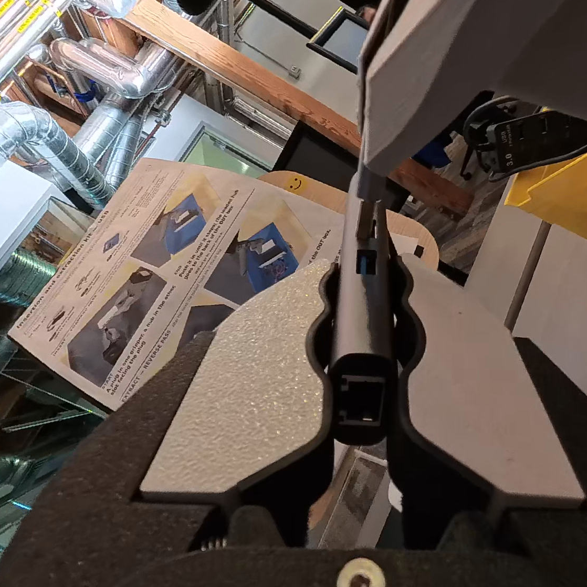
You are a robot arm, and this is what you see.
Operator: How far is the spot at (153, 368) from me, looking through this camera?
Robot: Roughly 45 cm from the viewpoint.
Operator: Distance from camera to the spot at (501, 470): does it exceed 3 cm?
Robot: yes
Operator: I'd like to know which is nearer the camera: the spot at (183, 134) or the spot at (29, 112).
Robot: the spot at (29, 112)
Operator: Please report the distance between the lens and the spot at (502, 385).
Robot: That's 8 cm.
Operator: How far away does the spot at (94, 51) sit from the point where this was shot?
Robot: It's about 331 cm away.
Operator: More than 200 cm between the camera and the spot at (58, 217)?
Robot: yes
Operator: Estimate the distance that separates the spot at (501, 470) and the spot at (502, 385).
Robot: About 2 cm, straight-line.
